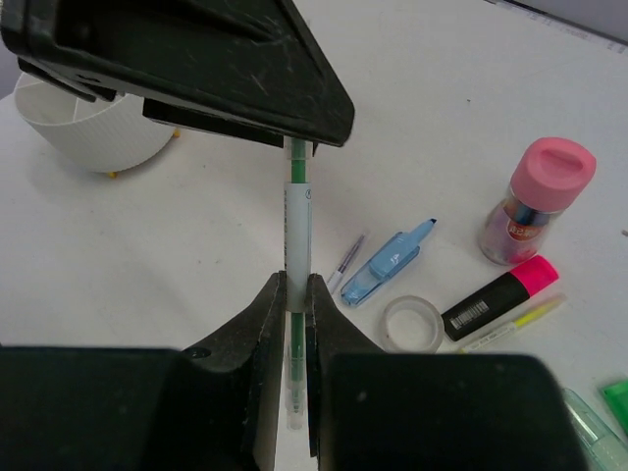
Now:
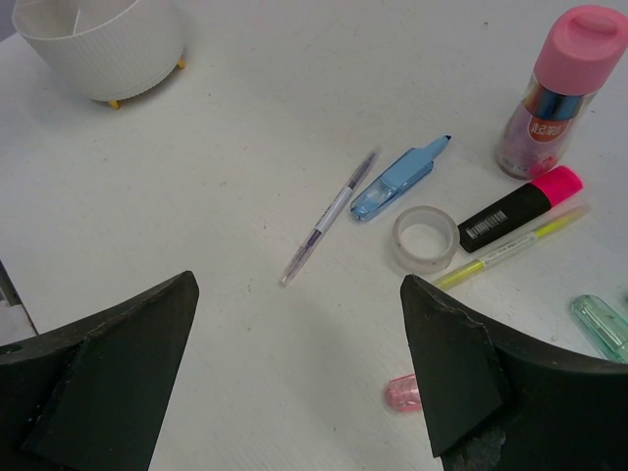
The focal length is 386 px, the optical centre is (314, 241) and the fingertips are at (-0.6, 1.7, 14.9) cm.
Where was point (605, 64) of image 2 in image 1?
[571, 192]
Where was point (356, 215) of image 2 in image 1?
[346, 301]
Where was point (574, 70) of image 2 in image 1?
[545, 194]
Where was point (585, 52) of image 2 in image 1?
[554, 181]
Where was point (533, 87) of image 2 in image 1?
[511, 196]
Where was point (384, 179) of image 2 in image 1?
[372, 264]
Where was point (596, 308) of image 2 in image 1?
[571, 402]
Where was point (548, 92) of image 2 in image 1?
[523, 205]
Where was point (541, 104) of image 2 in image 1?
[517, 211]
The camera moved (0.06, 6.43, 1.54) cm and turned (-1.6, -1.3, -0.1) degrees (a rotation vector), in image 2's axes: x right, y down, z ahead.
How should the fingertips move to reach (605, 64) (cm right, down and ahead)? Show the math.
In image 1: (571, 192)
Lens distortion: small
With the camera's turn undone = (571, 192) rotated by (1.6, 1.3, 0.1) degrees = (585, 181)
Disparity in y = 181 − 64 = 117 px
Pixels from centre = 181 − 241 = -60 px
Depth = (focal length × move down − pixels from centre × move ahead) ÷ disparity = (386 × 6.43 − (-60) × 1.54) ÷ 117 = (2481.98 − (-92.4)) ÷ 117 = 2574.38 ÷ 117 = 22.0 cm
Right of the camera ≈ 16.9 cm
Down from the camera ≈ -10.2 cm
Offset = (right, down, depth) − fingertips = (16.9, -10.2, 22.0) − (-0.6, 1.7, 14.9) = (17.5, -11.9, 7.1) cm
Would the fingertips close on that exact spot? no
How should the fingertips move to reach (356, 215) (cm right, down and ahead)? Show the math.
In image 1: (346, 301)
Lens distortion: small
With the camera's turn undone = (346, 301) rotated by (1.6, 1.3, 0.1) degrees = (355, 290)
Disparity in y = 290 − 215 = 75 px
Pixels from centre = 290 − 241 = 49 px
Depth = (focal length × move down − pixels from centre × move ahead) ÷ disparity = (386 × 6.43 − 49 × 1.54) ÷ 75 = (2481.98 − 75.46) ÷ 75 = 2406.52 ÷ 75 = 32.1 cm
Right of the camera = (x − centre x) × depth ÷ focal length = (356 − 314) × 32.1 ÷ 386 = 3.5 cm
Down from the camera = (y − centre y) × depth ÷ focal length = (215 − 241) × 32.1 ÷ 386 = -2.2 cm
Offset = (right, down, depth) − fingertips = (3.5, -2.2, 32.1) − (-0.6, 1.7, 14.9) = (4.1, -3.9, 17.2) cm
Would the fingertips close on that exact spot? no
